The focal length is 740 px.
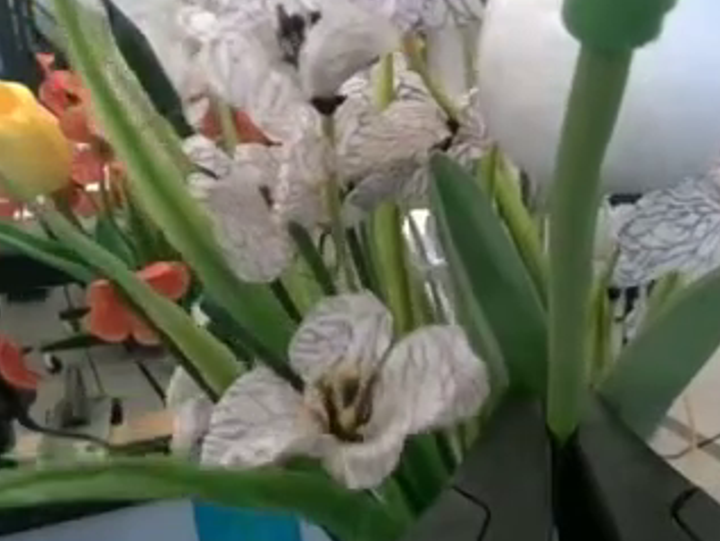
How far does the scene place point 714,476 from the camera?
2.140m

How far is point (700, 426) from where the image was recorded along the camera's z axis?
2434 mm

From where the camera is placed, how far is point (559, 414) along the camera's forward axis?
0.298ft

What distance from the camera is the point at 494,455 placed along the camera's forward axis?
79mm

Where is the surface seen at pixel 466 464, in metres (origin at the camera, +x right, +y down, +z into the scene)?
(0.012, 0.021, 0.077)

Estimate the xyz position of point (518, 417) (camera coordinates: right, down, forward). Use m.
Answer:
(0.020, 0.019, 0.091)

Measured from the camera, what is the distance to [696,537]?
59mm

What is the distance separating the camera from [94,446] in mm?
628

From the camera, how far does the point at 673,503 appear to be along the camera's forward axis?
65mm

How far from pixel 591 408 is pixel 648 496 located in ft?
0.082

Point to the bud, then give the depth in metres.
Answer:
[621, 26], 0.072 metres

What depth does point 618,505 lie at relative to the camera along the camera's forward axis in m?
0.067
